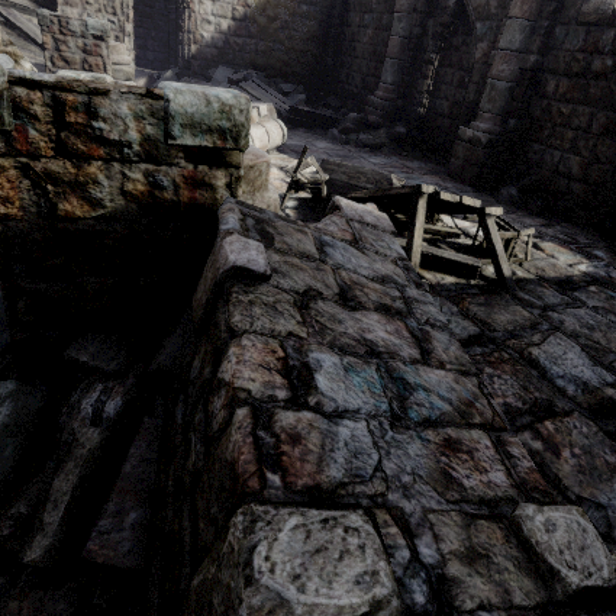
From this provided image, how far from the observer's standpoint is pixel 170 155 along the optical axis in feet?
8.52

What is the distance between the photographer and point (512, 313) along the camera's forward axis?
17.5ft

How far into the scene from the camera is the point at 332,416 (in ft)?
5.34

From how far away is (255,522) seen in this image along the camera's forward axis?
47.4 inches

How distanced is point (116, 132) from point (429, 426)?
2110 mm

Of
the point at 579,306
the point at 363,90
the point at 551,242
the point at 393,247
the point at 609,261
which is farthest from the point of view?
the point at 363,90

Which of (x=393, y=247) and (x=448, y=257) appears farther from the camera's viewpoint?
(x=448, y=257)

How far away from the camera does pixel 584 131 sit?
8976 mm

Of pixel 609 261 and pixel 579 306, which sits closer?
pixel 579 306

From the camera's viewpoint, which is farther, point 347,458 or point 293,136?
point 293,136

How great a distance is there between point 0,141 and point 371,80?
50.9 ft

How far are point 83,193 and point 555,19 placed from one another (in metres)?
10.8

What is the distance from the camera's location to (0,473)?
2510mm

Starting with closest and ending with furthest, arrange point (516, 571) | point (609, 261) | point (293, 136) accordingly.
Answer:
point (516, 571), point (609, 261), point (293, 136)

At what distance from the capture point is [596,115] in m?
8.72

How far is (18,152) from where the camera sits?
2335mm

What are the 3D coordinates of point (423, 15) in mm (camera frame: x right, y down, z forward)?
(3360, -8429, 12790)

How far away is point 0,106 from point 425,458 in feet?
7.87

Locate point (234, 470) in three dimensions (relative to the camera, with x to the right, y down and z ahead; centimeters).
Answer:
(-22, 48, 143)

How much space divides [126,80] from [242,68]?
7.09 metres

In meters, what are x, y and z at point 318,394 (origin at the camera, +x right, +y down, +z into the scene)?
(0.04, 0.31, 1.68)

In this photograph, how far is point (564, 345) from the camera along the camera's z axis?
488cm

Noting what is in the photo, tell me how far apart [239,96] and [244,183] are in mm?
654
